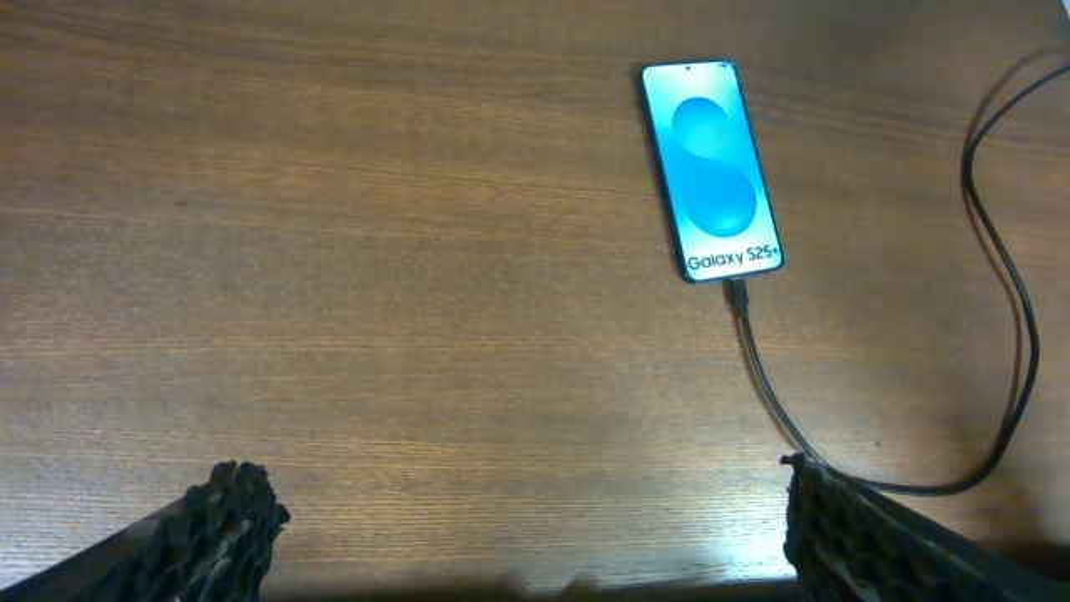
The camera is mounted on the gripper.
### What's the biggest dimension of the phone at (714, 193)? Use cm.
15.5 centimeters

### What's the depth of the phone at (714, 193) in this frame? Use cm.
37.3 centimeters

